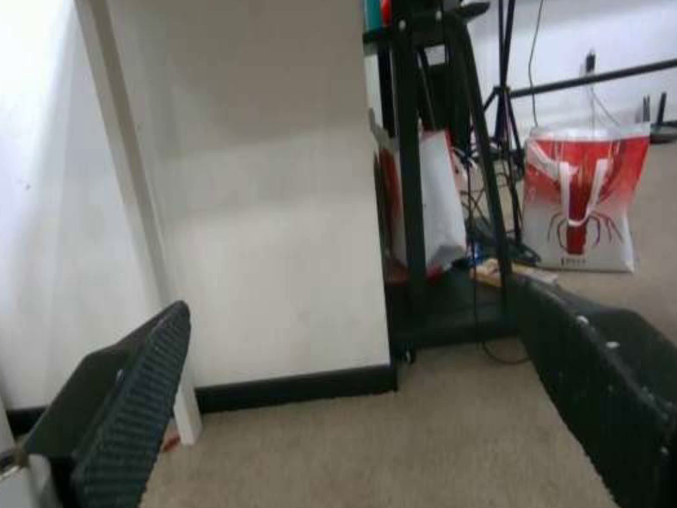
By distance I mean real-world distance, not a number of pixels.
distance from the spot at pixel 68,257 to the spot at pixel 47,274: 6 centimetres.
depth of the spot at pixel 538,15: 277 centimetres.
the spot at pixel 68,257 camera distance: 88 centimetres.
